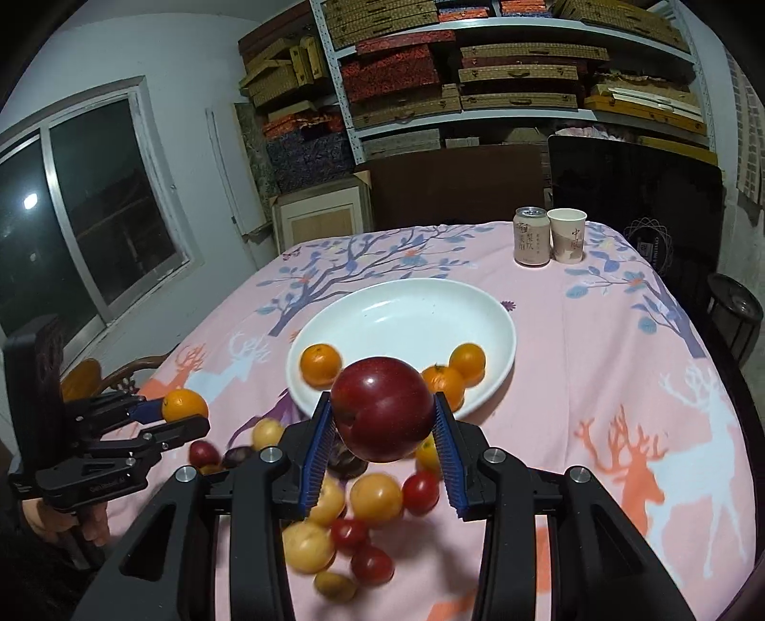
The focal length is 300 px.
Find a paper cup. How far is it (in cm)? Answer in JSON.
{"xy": [567, 223], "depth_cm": 38.3}
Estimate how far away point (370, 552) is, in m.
0.155
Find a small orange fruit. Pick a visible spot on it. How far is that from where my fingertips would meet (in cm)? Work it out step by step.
Where the fingertips would meet: pixel (386, 406), depth ≈ 12.9 cm
Small orange fruit: pixel (320, 361), depth ≈ 30.3 cm
Ahead = object depth − fingertip depth = 30.3 − 12.9 = 17.4 cm
Right of the fingertips ≈ -6.8 cm
Down from the fingertips ≈ 0.1 cm
Distance = √(ahead² + right² + down²) = √(17.4² + (-6.8)² + 0.1²) = 18.7 cm
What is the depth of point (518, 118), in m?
1.005
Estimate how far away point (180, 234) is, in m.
1.211
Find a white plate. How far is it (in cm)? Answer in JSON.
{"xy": [415, 322], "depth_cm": 38.7}
